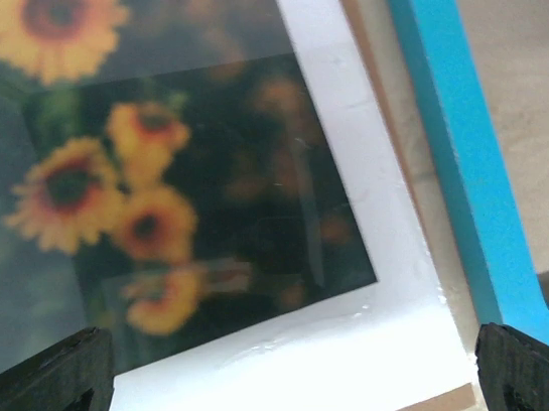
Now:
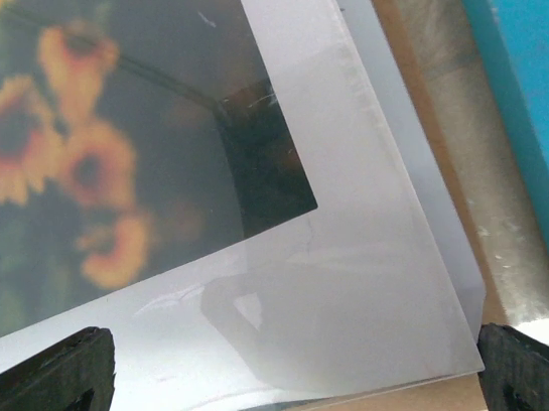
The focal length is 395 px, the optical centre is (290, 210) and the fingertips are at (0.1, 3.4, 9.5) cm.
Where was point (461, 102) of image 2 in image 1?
[425, 203]
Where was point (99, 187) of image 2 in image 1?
[156, 243]
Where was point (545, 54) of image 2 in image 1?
[482, 185]
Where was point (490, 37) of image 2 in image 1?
[449, 167]
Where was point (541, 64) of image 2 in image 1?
[480, 190]
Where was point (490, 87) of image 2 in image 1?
[443, 196]
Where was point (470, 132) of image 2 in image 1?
[431, 224]
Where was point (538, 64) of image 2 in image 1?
[479, 190]
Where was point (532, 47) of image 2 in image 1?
[475, 179]
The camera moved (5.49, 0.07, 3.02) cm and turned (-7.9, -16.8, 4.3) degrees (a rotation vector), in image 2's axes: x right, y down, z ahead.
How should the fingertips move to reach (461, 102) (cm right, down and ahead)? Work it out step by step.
In image 1: (425, 203)
Lens distortion: small
Without the rotation = (425, 203) rotated by (7.9, 16.8, -4.3) degrees = (574, 125)
Shift in x = 574 - 461 = 113 px
Pixels from centre = 574 - 290 = 284 px
Depth = (focal length * move right - pixels from centre * move ahead) / shift = (395 * 5.49 - 284 * 3.02) / 113 = (2168.55 - 857.68) / 113 = 1310.87 / 113 = 11.6 cm
Right of the camera = (x - centre x) * depth / focal length = (461 - 290) * 11.6 / 395 = 5.0 cm
Down from the camera = (y - centre y) * depth / focal length = (102 - 210) * 11.6 / 395 = -3.2 cm
Offset = (right, down, depth) - fingertips = (5.0, -3.2, 11.6) - (0.1, 3.4, 9.5) = (4.9, -6.6, 2.1) cm
Between the fingers? no
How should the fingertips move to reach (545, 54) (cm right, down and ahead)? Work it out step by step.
In image 1: (482, 185)
Lens distortion: small
Without the rotation = (482, 185) rotated by (7.9, 16.8, -4.3) degrees = (657, 94)
Shift in x = 657 - 545 = 112 px
Pixels from centre = 657 - 290 = 367 px
Depth = (focal length * move right - pixels from centre * move ahead) / shift = (395 * 5.49 - 367 * 3.02) / 112 = (2168.55 - 1108.34) / 112 = 1060.21 / 112 = 9.5 cm
Right of the camera = (x - centre x) * depth / focal length = (545 - 290) * 9.5 / 395 = 6.1 cm
Down from the camera = (y - centre y) * depth / focal length = (54 - 210) * 9.5 / 395 = -3.8 cm
Offset = (right, down, depth) - fingertips = (6.1, -3.8, 9.5) - (0.1, 3.4, 9.5) = (6.0, -7.2, 0.0) cm
Between the fingers? no
